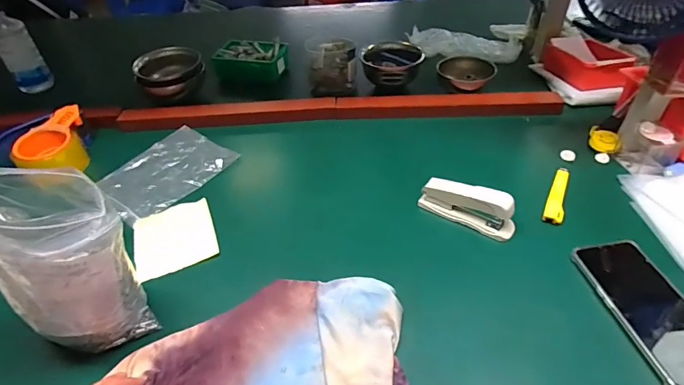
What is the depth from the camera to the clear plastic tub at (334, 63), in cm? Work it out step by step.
Edges: (331, 37), (331, 96)
Real size across the view ≈ 11.8 cm
Apparent size = 96 - 37 = 59 px
Focal length ≈ 400 px
Distance from the camera = focal length × real size / apparent size = 400 × 11.8 / 59 = 80.0 cm
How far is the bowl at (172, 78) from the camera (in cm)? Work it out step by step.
Edges: (132, 71), (205, 71)
Real size across the view ≈ 14.5 cm
Apparent size = 205 - 132 = 73 px
Distance from the camera = focal length × real size / apparent size = 400 × 14.5 / 73 = 79.5 cm
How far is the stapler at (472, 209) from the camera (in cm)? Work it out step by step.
Edges: (422, 188), (515, 227)
Real size across the view ≈ 13.3 cm
Apparent size = √((515 - 422)² + (227 - 188)²) = 101 px
Distance from the camera = focal length × real size / apparent size = 400 × 13.3 / 101 = 52.7 cm
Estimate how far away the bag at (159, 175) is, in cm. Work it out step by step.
Edges: (123, 220), (229, 149)
Real size across the view ≈ 20.6 cm
Apparent size = √((229 - 123)² + (220 - 149)²) = 128 px
Distance from the camera = focal length × real size / apparent size = 400 × 20.6 / 128 = 64.4 cm
